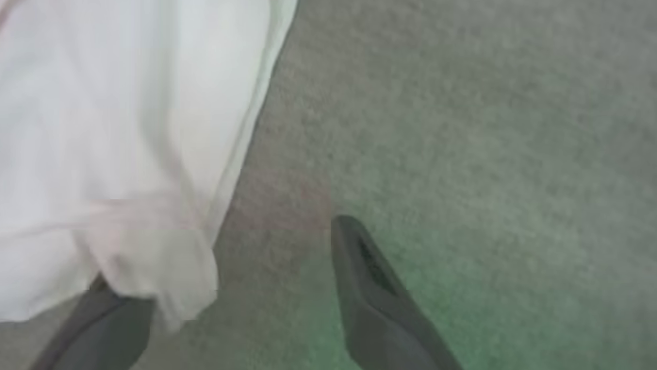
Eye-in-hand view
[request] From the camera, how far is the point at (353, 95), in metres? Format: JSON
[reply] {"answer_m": 0.121}
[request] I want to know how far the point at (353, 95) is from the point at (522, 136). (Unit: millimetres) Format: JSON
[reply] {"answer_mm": 42}
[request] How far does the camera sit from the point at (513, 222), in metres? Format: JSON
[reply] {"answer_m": 0.127}
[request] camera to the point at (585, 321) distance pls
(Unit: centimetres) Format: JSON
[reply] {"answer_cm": 12.8}
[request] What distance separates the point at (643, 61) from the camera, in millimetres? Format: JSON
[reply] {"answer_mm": 128}
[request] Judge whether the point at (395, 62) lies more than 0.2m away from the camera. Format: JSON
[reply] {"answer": false}
